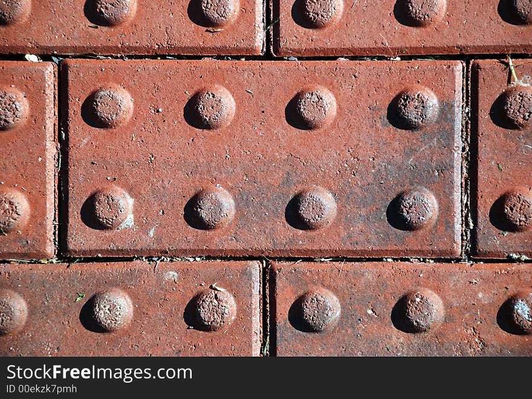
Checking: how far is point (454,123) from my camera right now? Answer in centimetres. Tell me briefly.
In camera coordinates, point (454,123) has a depth of 29.0 centimetres.

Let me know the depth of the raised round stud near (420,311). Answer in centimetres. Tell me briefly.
In this image, the depth of the raised round stud near (420,311) is roughly 29.0 centimetres.

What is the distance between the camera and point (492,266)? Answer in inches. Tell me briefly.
From the lens, point (492,266) is about 11.6 inches away.

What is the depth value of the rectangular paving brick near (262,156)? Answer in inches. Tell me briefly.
The rectangular paving brick near (262,156) has a depth from the camera of 11.5 inches.

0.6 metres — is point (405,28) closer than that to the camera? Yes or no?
yes

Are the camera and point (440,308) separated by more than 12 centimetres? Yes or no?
yes

